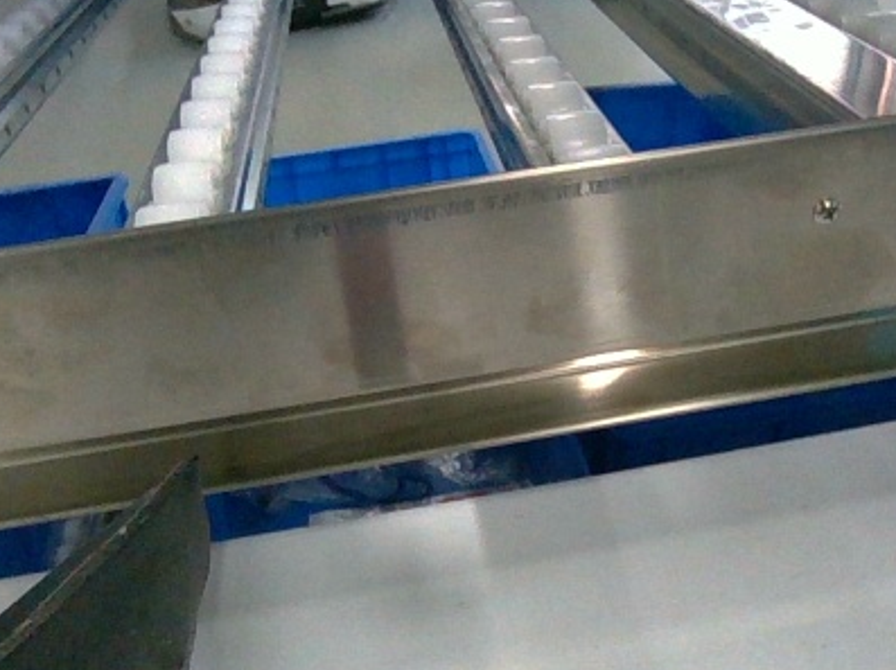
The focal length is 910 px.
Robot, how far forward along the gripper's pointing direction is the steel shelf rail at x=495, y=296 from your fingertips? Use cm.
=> 15.5 centimetres
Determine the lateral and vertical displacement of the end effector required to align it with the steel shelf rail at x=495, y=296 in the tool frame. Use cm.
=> left: 0.6 centimetres and down: 6.0 centimetres
